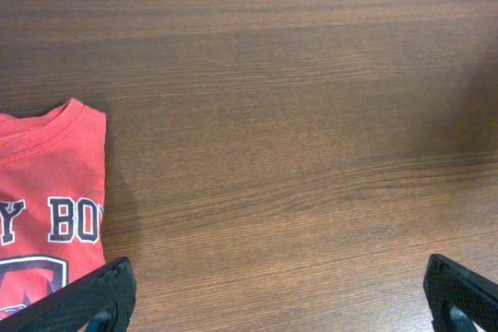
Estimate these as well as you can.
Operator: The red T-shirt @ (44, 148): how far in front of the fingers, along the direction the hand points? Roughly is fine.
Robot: Approx. 8 in.
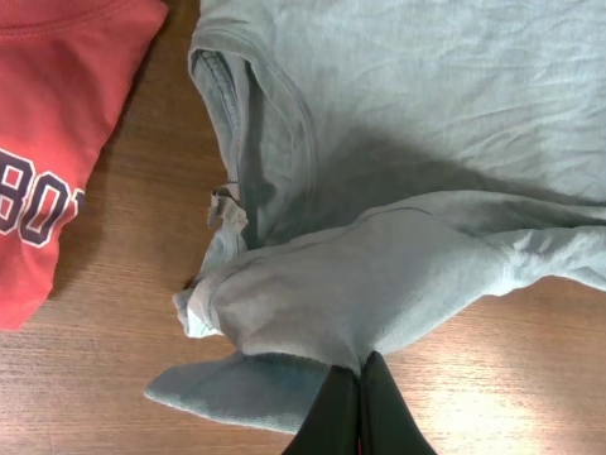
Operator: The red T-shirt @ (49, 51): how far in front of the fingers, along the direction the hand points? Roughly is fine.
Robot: Approx. 7 in.
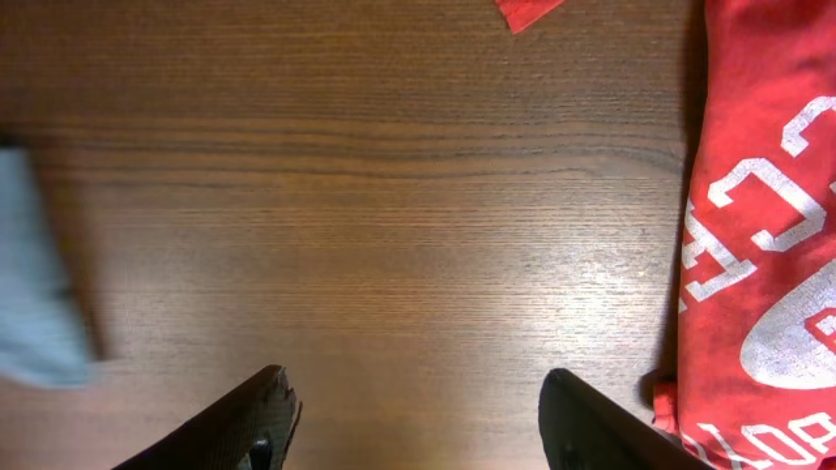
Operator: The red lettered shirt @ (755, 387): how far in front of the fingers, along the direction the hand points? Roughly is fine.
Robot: Approx. 4 in.
